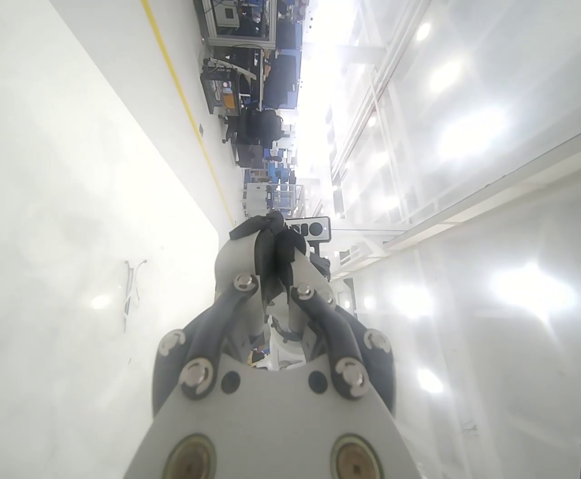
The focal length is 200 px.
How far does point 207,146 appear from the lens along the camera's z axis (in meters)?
2.654

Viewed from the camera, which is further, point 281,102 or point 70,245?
point 281,102

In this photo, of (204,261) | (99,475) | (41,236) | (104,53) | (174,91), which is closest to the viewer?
(41,236)

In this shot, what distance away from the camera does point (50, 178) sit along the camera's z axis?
21.3 centimetres

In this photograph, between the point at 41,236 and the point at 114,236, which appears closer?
the point at 41,236

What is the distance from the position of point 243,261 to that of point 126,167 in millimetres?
340

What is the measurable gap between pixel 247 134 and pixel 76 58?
11.918 feet

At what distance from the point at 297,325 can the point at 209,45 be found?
354.6 cm

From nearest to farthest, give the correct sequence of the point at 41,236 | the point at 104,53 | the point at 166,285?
the point at 41,236 → the point at 166,285 → the point at 104,53

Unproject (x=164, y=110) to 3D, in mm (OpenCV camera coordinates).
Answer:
(-945, -1042, 1661)

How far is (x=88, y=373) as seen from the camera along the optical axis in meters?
0.257

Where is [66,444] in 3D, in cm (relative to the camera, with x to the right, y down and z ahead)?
(-24.0, 23.4, 22.9)

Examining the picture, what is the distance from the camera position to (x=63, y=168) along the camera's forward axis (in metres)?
0.227

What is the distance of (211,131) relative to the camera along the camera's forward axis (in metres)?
2.821

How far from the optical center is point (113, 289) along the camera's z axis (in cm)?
29.9

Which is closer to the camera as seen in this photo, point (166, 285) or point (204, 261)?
point (166, 285)

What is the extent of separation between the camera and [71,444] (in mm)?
235

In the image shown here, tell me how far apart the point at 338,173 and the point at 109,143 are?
22.455ft

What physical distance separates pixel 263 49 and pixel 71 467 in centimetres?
353.1

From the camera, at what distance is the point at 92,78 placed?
0.870ft

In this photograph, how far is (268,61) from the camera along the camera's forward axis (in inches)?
109.00

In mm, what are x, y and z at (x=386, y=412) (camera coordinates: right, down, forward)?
(28, 46, 54)

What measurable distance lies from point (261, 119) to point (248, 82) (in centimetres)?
63.8
